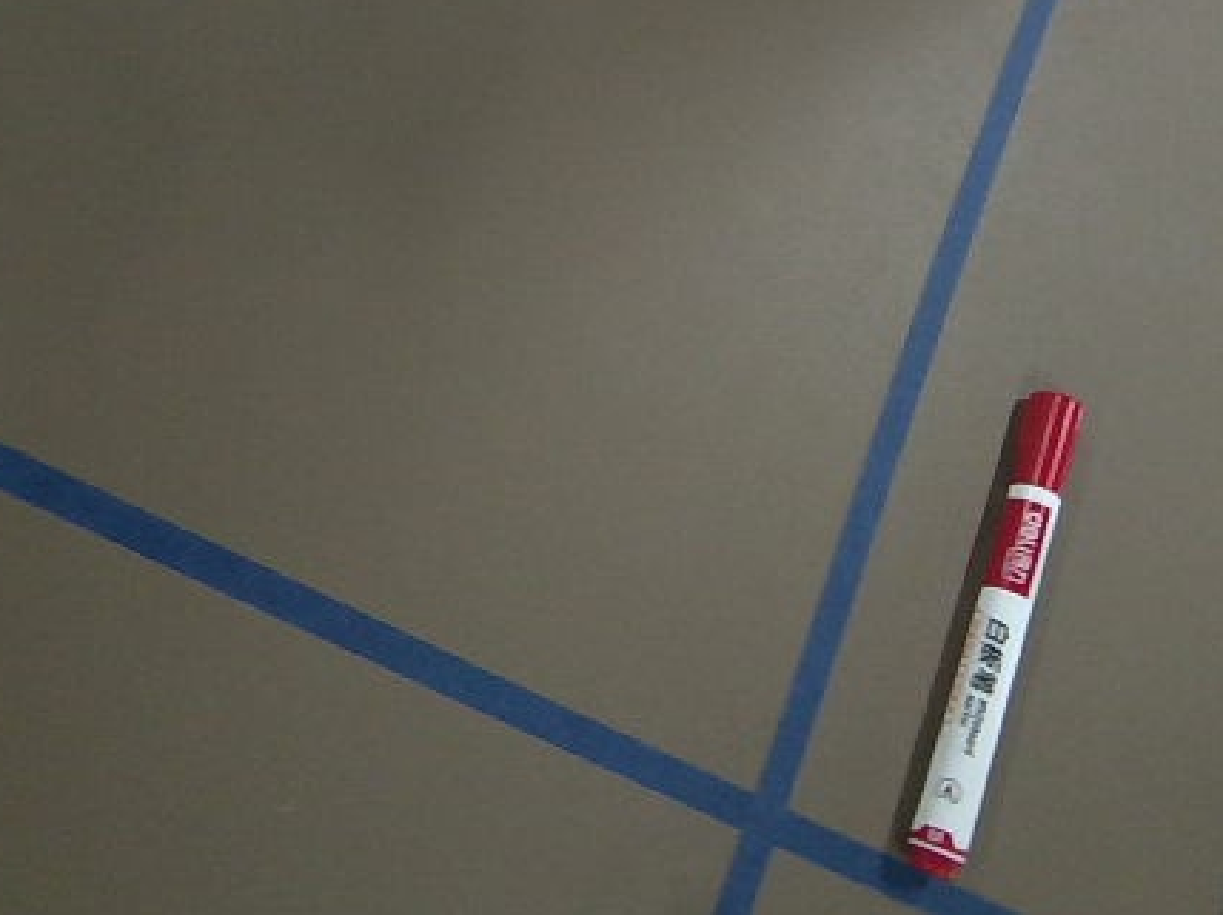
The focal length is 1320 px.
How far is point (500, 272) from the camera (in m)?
0.373
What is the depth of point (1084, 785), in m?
0.388
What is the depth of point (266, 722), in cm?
32.8
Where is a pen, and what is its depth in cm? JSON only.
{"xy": [1050, 420], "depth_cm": 40.3}
